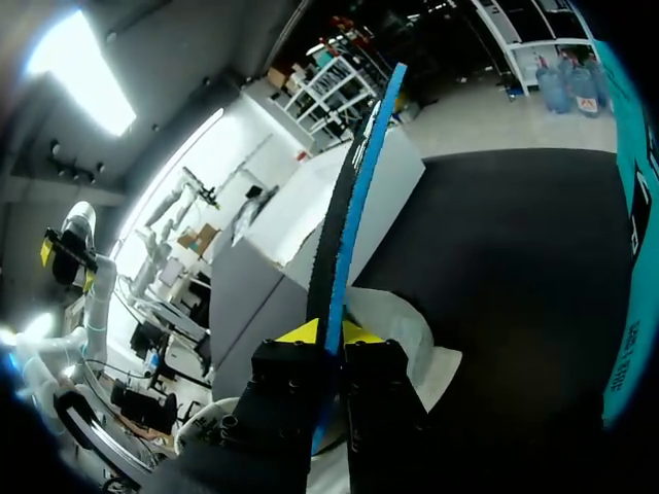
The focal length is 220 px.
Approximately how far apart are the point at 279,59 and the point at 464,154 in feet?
16.475

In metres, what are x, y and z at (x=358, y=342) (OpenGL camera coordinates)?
(0.012, -0.042, -0.086)

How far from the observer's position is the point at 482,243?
194mm

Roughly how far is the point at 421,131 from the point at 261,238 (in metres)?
2.576

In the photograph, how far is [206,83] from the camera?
3.251m

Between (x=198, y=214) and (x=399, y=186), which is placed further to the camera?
(x=198, y=214)

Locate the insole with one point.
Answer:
(345, 216)

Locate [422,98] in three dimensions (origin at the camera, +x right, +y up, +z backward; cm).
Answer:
(156.2, 247.6, -290.0)

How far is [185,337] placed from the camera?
5.380 ft

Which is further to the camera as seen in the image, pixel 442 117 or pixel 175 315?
pixel 442 117

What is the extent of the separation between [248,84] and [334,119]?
242.1 centimetres

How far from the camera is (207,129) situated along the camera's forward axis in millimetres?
3694

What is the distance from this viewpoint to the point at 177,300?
3.424m

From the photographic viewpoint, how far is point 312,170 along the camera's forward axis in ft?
2.012

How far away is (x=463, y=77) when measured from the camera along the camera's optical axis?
7.946 feet

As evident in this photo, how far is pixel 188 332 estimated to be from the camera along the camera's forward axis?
1.632 m

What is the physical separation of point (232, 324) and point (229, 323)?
0.029m

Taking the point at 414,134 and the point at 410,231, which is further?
the point at 414,134
